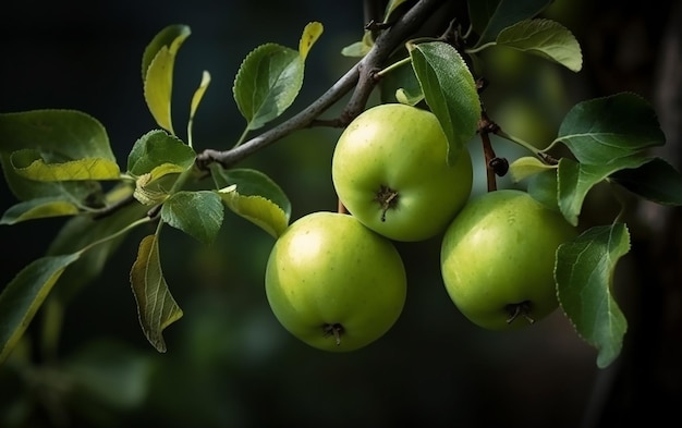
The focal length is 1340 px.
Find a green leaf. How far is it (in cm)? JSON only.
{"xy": [594, 288], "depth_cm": 62.6}
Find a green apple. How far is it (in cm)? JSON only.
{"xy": [335, 282], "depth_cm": 67.0}
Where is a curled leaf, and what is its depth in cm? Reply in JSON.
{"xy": [153, 293], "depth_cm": 67.3}
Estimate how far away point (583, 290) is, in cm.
62.4
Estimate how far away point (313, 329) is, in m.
0.695
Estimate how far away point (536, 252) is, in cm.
65.5
